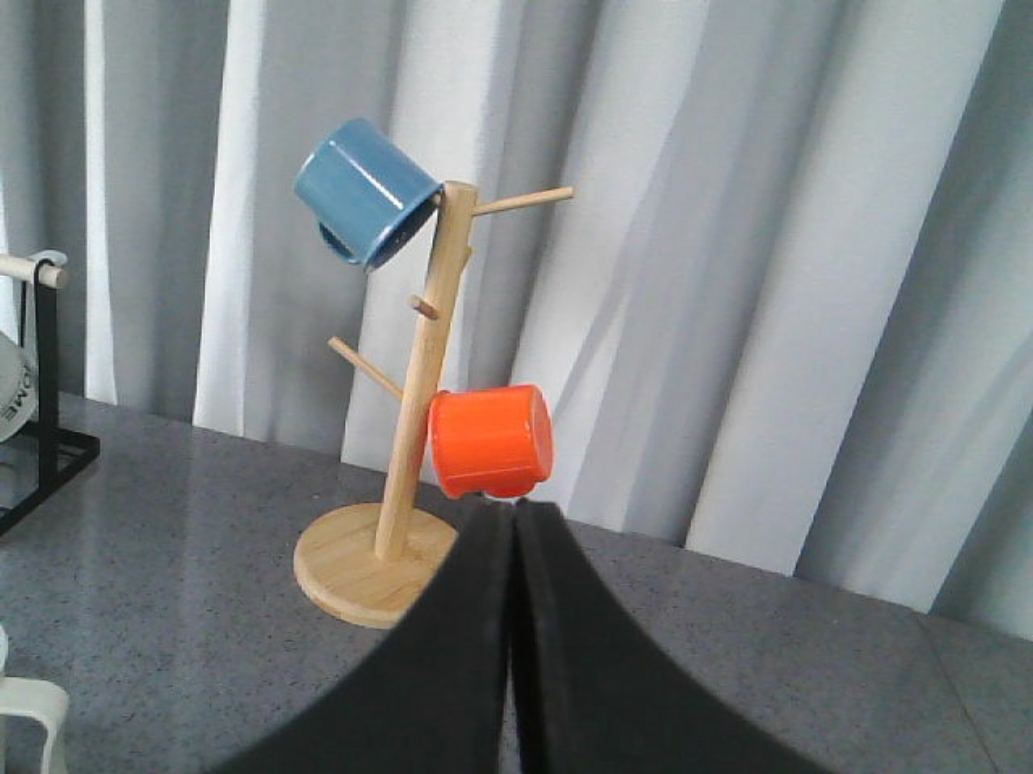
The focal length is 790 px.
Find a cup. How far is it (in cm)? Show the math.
Pixel: (367, 192)
Opposite edges: (314, 153), (411, 238)
Size in pixels = sqrt((411 - 314)**2 + (238 - 153)**2) = 129 px
Actual size ~ 7.8 cm
Distance from the camera = focal length * actual size / size in pixels = 790 * 7.8 / 129 = 47.8 cm
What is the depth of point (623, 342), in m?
0.626
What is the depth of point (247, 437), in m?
0.711
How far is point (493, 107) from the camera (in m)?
0.575
